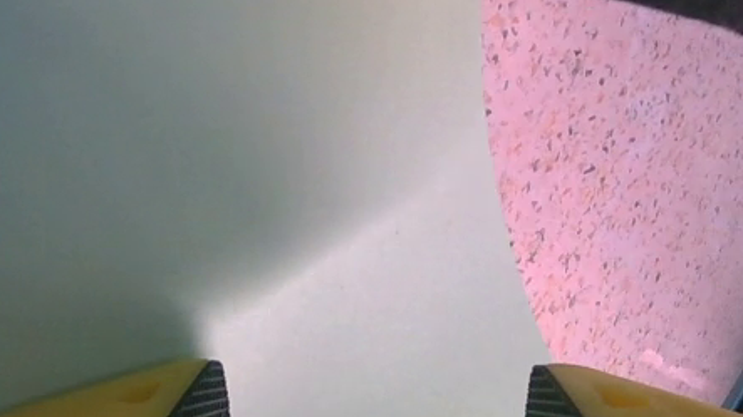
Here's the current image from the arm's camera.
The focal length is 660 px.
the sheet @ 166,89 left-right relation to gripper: Left.
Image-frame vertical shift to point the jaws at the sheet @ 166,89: Up.
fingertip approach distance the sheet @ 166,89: 0.6 cm.
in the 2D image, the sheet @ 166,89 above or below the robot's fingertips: Above.
